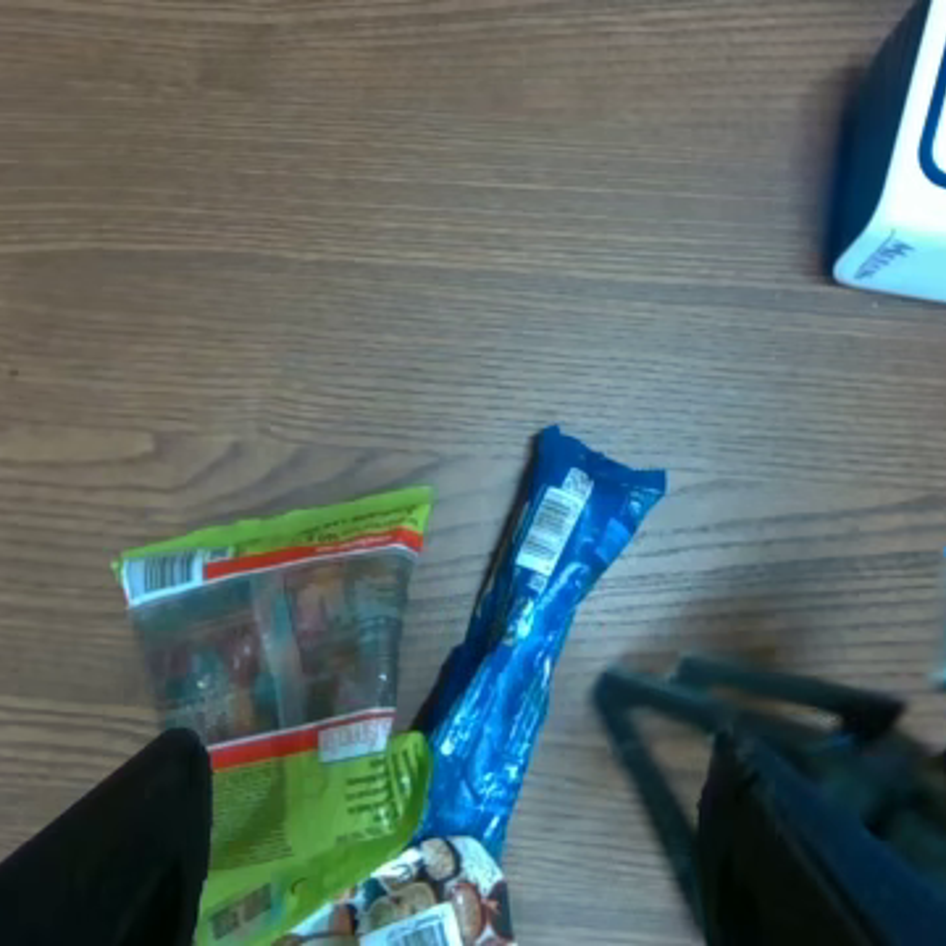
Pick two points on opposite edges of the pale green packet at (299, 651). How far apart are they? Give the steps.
True size ≈ 15.3 cm
Edge pixels: (269, 517), (351, 884)
Apparent size = sqrt((351 - 269)^2 + (884 - 517)^2) = 376 px
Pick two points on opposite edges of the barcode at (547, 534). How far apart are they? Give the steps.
True size ≈ 3.5 cm
Edge pixels: (533, 569), (566, 492)
Apparent size = sqrt((566 - 533)^2 + (569 - 492)^2) = 84 px
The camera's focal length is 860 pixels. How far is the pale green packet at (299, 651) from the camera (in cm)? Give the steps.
Depth = focal length * true size / apparent size = 860 * 15.3 / 376 = 35.0 cm
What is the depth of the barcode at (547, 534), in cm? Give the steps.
Depth = focal length * true size / apparent size = 860 * 3.5 / 84 = 35.8 cm
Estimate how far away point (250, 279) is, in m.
0.406
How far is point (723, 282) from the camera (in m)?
0.409
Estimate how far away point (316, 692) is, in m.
0.334
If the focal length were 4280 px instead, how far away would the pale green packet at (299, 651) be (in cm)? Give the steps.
Depth = focal length * true size / apparent size = 4280 * 15.3 / 376 = 174.2 cm
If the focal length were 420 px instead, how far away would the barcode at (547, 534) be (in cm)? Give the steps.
Depth = focal length * true size / apparent size = 420 * 3.5 / 84 = 17.5 cm
